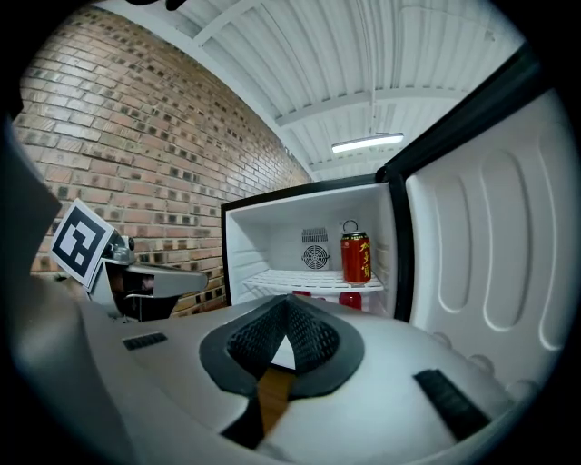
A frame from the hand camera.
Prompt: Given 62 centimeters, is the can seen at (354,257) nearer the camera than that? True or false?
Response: true

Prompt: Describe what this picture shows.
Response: A fisheye view past a gripper's dark-padded fingers shows an open small fridge with a red can on its shelf, beside a brick wall and under a white ribbed ceiling with a lit tube light.

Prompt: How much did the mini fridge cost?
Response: Can't tell from the photo.

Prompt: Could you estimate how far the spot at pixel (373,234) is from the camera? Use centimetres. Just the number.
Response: 30.1

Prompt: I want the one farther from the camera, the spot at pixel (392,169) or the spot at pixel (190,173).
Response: spot at pixel (190,173)

